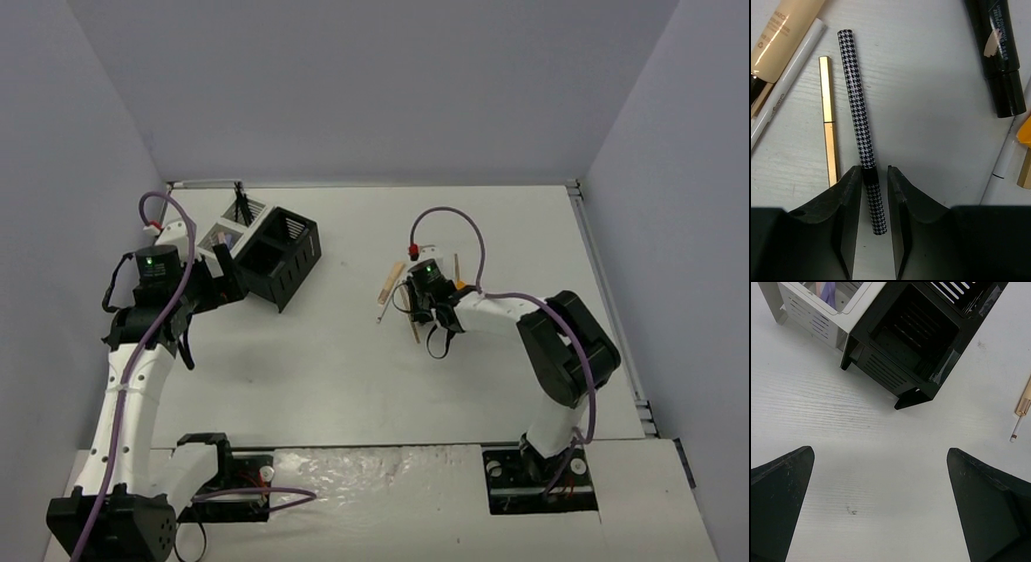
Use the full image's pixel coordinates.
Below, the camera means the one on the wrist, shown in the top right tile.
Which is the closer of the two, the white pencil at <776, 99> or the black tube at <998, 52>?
The black tube
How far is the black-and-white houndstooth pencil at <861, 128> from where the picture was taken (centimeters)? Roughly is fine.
14 centimeters
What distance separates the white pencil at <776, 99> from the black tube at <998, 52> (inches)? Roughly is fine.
5 inches
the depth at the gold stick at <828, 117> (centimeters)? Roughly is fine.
14 centimeters
